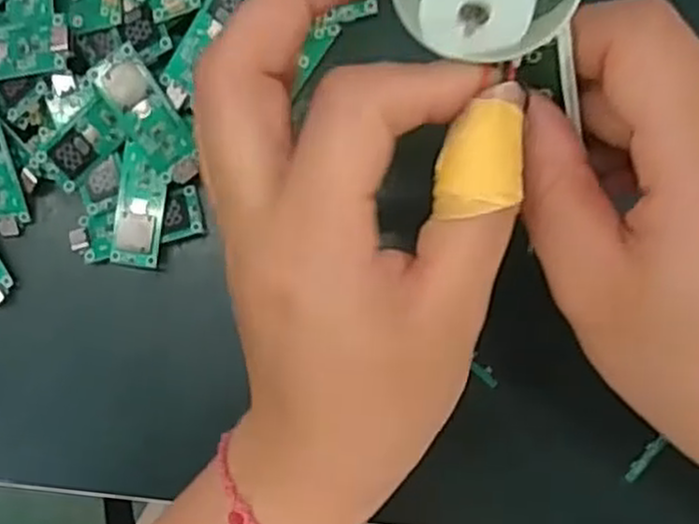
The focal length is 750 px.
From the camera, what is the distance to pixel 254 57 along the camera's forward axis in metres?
0.17

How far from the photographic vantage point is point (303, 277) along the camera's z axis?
0.17 m

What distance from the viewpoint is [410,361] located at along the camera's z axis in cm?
18.6

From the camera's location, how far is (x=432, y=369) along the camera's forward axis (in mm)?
192

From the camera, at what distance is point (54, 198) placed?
0.29 m

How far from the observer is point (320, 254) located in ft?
0.55

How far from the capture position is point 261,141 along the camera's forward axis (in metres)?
0.17

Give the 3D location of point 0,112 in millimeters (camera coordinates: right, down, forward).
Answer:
(-131, -55, 273)

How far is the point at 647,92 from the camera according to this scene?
18.1 cm

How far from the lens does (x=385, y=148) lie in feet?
0.57

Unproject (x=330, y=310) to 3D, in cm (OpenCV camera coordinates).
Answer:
(-0.5, 1.2, 17.4)

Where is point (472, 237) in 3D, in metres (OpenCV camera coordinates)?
(0.026, -0.004, 0.182)
